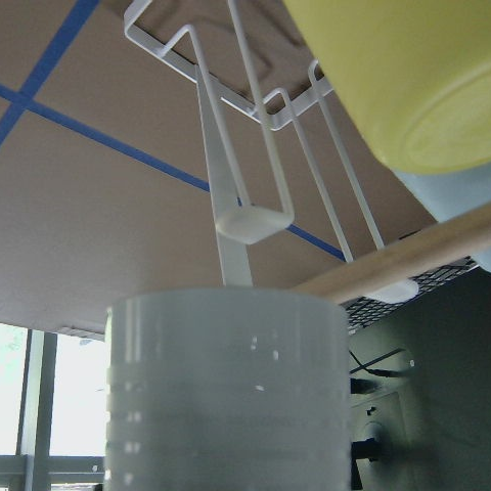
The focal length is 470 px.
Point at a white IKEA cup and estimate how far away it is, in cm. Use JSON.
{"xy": [227, 388], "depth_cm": 9.8}
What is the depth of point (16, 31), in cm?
26.8
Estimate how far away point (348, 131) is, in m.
0.357
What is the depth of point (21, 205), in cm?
41.4
